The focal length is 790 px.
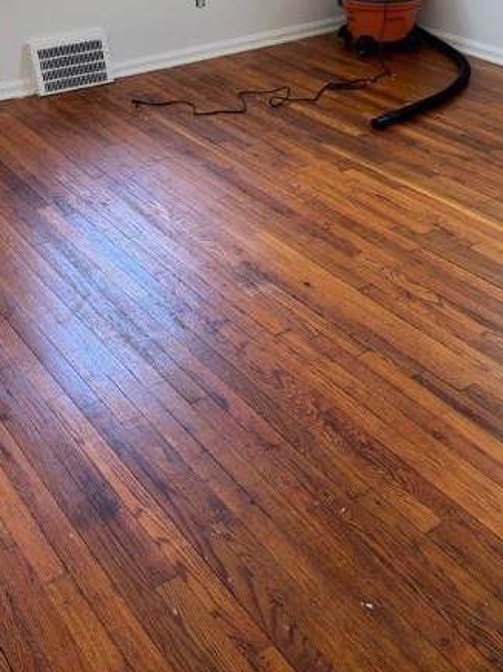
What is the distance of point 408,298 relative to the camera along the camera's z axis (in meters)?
2.52

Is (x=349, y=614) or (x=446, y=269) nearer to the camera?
(x=349, y=614)

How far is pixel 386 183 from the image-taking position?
10.6 ft

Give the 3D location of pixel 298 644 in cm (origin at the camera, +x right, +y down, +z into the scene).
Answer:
(9, 58, 154)

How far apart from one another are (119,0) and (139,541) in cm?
323

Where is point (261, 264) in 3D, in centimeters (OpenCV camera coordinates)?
(3, -24, 268)

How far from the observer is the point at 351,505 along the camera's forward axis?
1.82 meters

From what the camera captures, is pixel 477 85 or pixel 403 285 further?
pixel 477 85

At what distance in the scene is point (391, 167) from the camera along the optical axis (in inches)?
132

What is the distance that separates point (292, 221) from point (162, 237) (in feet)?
1.60

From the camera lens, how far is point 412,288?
258 cm

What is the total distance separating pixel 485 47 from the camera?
453 centimetres

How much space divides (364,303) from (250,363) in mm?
475

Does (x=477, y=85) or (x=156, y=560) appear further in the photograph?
(x=477, y=85)

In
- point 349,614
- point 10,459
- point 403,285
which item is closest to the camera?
point 349,614

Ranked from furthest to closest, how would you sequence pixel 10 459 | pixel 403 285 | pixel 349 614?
1. pixel 403 285
2. pixel 10 459
3. pixel 349 614

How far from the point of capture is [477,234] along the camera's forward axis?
2895 mm

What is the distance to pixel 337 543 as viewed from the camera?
1734 millimetres

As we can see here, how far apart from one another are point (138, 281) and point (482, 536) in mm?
1341

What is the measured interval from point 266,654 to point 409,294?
4.40ft

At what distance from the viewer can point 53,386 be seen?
2137 millimetres

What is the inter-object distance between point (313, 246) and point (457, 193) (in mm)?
751

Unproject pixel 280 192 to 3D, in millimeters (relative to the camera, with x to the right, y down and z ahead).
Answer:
(113, -573, 3135)
